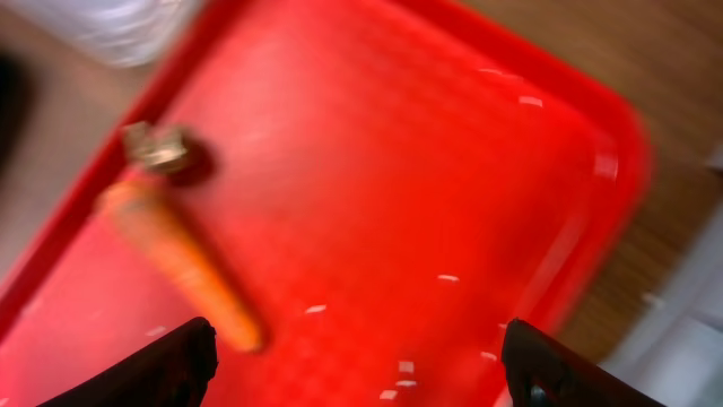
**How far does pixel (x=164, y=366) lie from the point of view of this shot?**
0.070m

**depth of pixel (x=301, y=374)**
0.230m

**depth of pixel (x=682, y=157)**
0.238m

